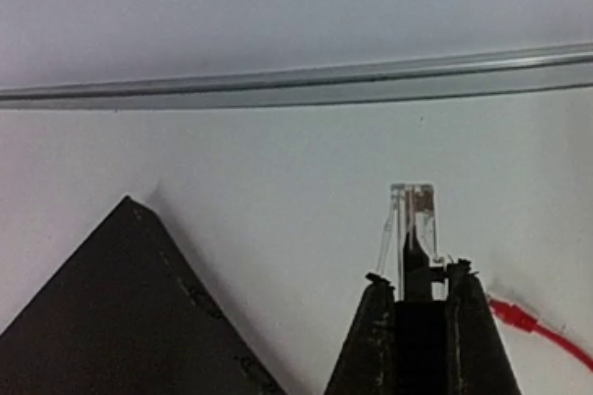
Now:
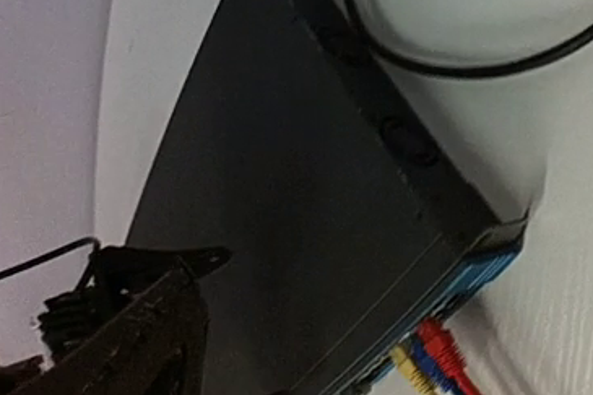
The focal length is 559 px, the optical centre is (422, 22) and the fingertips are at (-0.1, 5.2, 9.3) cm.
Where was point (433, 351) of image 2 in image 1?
out of view
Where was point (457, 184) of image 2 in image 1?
out of view
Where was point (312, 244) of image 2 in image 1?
out of view
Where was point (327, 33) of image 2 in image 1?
[194, 291]
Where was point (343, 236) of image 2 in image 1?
out of view
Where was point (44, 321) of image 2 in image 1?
out of view
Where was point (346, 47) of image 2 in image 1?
[206, 303]
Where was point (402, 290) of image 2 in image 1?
out of view
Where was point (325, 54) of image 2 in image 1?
[196, 307]
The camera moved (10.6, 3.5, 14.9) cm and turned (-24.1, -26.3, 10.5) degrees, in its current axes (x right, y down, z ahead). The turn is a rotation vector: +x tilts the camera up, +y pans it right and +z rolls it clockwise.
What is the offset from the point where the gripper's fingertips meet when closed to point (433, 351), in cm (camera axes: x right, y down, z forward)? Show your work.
In image 1: out of view, so can't triangulate
Depth ~ 24.6 cm
Right of the camera ~ 0.5 cm
Down from the camera ~ 16.4 cm
Offset = (right, down, depth) - fingertips = (0.5, 16.4, 24.6) - (-0.1, 5.2, 9.3) = (0.6, 11.2, 15.3) cm
Between the fingers? no
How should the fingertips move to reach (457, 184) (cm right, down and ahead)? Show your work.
In image 1: out of view, so can't triangulate
Depth ~ 27.9 cm
Right of the camera ~ 1.8 cm
Down from the camera ~ 8.3 cm
Offset = (right, down, depth) - fingertips = (1.8, 8.3, 27.9) - (-0.1, 5.2, 9.3) = (1.9, 3.1, 18.6) cm
Between the fingers? no
